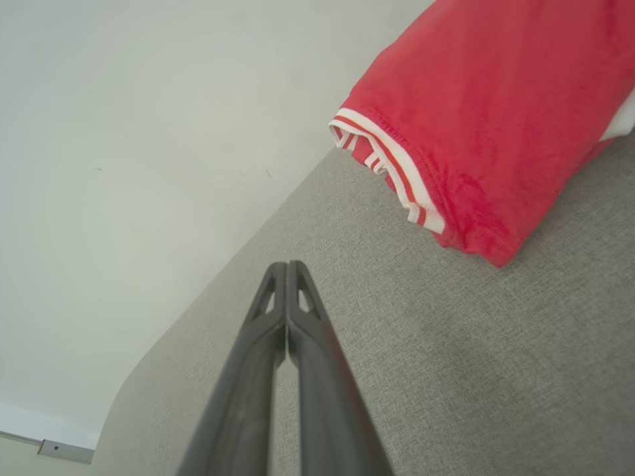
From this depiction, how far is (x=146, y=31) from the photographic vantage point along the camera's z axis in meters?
0.454

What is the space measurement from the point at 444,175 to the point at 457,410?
11.8cm

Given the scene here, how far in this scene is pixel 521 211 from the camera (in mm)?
155

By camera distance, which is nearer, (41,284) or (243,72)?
(243,72)

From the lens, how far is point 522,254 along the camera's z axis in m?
0.171

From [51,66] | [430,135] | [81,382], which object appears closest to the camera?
[430,135]

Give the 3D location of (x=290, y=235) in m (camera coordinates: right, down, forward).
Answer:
(-0.033, -0.003, 0.381)

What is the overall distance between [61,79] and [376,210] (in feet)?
1.770

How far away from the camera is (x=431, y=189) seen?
17.5 centimetres

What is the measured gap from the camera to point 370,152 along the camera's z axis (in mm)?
231

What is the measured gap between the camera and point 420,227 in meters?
0.232

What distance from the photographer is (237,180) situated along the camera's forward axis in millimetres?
601

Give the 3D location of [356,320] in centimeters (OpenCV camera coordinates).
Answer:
(2.7, 5.8, 23.2)

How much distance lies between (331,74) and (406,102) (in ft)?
1.216

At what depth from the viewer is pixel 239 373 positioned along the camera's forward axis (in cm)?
6.5

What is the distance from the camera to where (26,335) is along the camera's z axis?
0.757 meters

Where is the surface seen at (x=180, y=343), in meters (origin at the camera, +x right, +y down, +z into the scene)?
(-0.204, 0.158, 0.472)

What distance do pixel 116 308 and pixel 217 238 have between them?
0.327 meters

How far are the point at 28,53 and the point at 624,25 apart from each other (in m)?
0.673

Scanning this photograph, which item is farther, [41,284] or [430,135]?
[41,284]

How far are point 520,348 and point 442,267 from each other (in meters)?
0.062

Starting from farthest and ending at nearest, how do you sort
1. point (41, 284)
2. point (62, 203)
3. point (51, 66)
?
point (41, 284), point (62, 203), point (51, 66)

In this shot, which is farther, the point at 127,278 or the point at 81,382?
the point at 81,382
